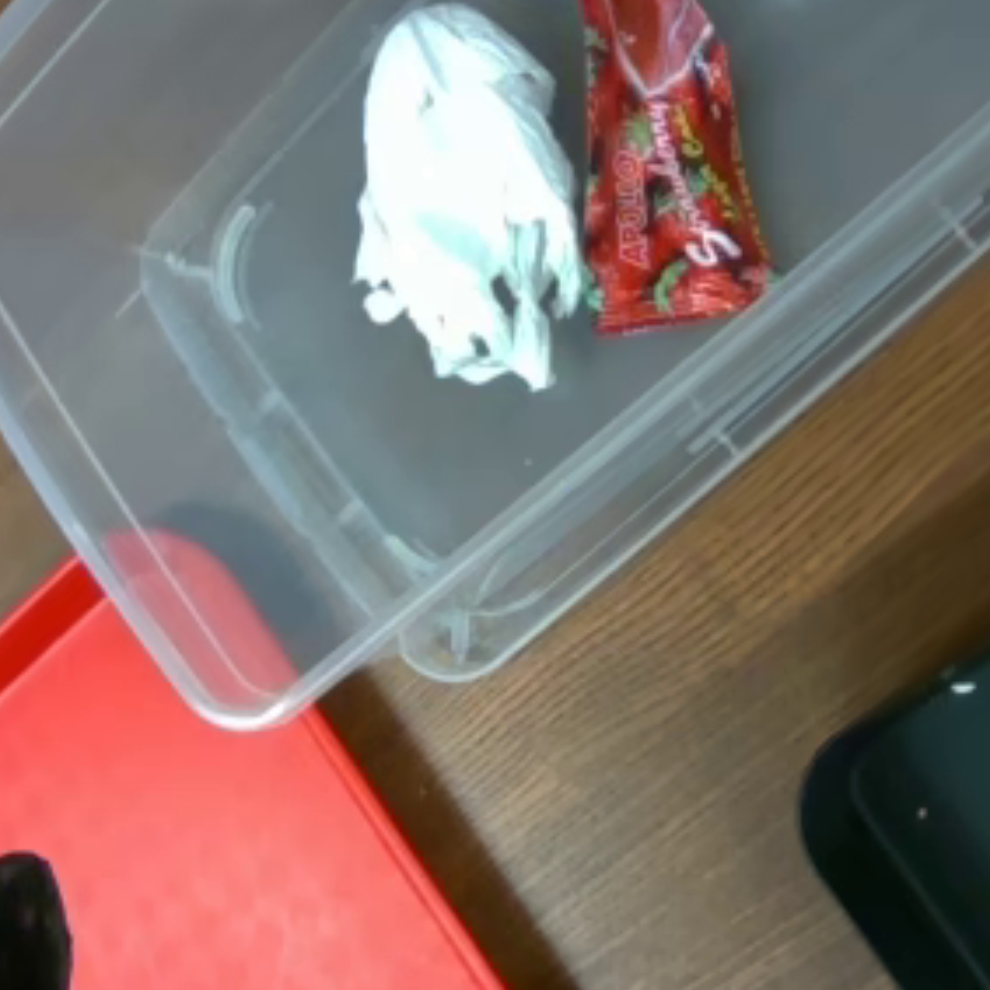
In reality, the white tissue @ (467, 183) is 6.2 cm wide.
